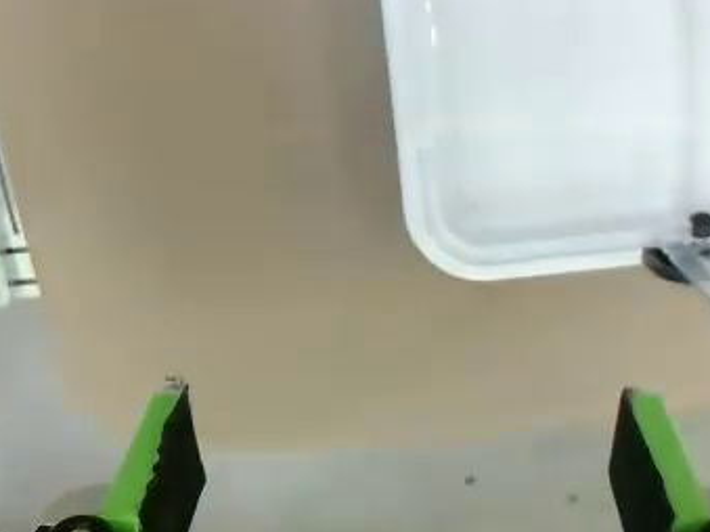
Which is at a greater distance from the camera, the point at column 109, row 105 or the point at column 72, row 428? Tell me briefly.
The point at column 72, row 428, by depth.
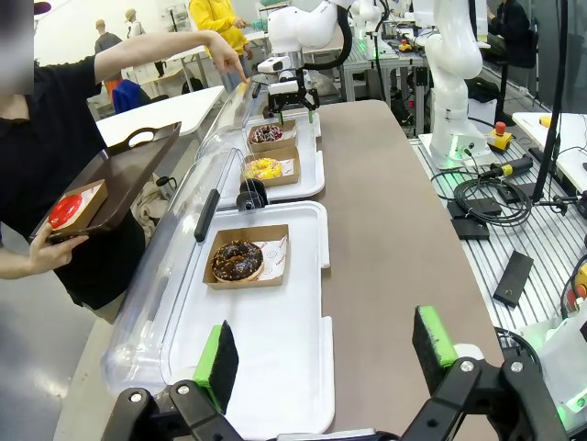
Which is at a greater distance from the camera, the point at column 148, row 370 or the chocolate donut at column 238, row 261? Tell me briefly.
The chocolate donut at column 238, row 261, by depth.
